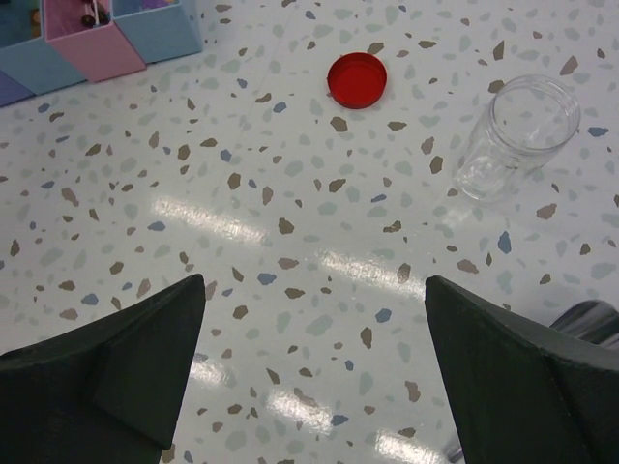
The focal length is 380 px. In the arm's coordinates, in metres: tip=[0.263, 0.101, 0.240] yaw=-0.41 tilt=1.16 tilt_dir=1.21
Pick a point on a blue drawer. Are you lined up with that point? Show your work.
Blue drawer: at (162, 28)
Where the gripper would land if it went straight down: (342, 320)
Gap right in the picture ≈ -0.186 m
Gap up in the picture ≈ 0.303 m
Picture right, in the arm's axes = (cos(yaw), sin(yaw)) = (cos(-0.41), sin(-0.41)) = (0.917, -0.399)
Picture up, in the arm's axes = (-sin(yaw), cos(yaw)) = (0.399, 0.917)
Move = gap right × picture right + gap up × picture up = -0.186 × (0.917, -0.399) + 0.303 × (0.399, 0.917) = (-0.050, 0.352) m
Target = tip + move = (0.263, 0.101) + (-0.050, 0.352) = (0.213, 0.453) m
Length of the move = √((-0.050)² + 0.352²) = 0.356 m
Lined up (within 0.02 m)? 0.356 ≥ 0.02, so no
